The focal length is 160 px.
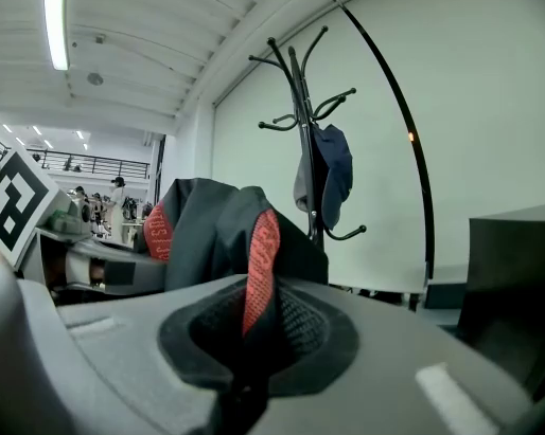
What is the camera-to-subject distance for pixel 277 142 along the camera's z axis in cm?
100.0

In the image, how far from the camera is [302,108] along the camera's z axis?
1.285 feet

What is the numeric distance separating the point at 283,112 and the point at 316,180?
834 mm

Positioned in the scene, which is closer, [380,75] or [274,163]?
[380,75]

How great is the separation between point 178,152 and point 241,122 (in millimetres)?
1419

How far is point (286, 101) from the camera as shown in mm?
924

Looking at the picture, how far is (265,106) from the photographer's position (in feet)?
3.514

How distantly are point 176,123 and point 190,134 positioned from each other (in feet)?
3.109

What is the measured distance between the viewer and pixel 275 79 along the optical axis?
0.990 metres

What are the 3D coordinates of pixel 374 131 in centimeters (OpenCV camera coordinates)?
(46.0, -36.5, 58.3)

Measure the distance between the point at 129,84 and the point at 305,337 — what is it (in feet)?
9.581

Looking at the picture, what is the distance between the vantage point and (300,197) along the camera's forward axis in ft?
1.562

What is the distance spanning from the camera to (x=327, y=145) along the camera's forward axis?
0.349 meters

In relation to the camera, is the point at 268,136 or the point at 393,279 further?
the point at 268,136

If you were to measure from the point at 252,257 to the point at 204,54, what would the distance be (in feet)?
7.378

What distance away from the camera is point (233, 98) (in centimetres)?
140.6

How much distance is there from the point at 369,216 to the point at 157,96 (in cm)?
296.9

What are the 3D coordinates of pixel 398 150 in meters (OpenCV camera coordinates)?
(0.519, -0.255, 0.528)

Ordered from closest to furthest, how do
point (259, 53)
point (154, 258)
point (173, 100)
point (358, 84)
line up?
point (154, 258)
point (358, 84)
point (259, 53)
point (173, 100)

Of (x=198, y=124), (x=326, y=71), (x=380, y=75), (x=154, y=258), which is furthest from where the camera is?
(x=198, y=124)

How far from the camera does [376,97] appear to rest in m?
0.546

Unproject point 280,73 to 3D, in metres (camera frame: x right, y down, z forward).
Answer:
(0.077, -1.108, 0.950)

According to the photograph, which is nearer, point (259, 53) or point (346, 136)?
point (346, 136)
